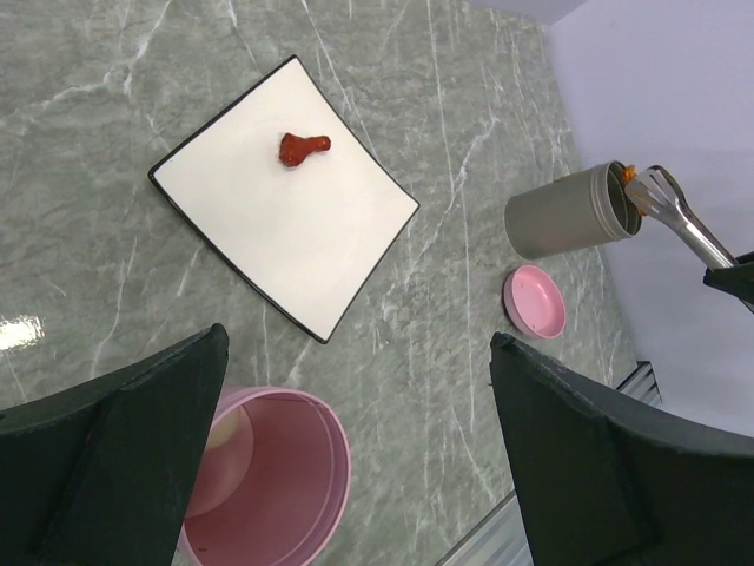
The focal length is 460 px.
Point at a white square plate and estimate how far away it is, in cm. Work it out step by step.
Pixel: (304, 232)
Opposite edges: (220, 114), (361, 284)
Apparent span = √((361 − 220)² + (284 − 114)²) = 221 px
Actual span ≈ 21.2 cm
Depth = focal length × actual span / apparent span = 460 × 21.2 / 221 = 44.1 cm
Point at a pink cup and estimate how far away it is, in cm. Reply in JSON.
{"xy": [276, 519], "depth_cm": 31.4}
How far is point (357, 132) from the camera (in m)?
0.54
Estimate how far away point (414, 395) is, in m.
0.53
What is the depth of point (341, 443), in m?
0.29
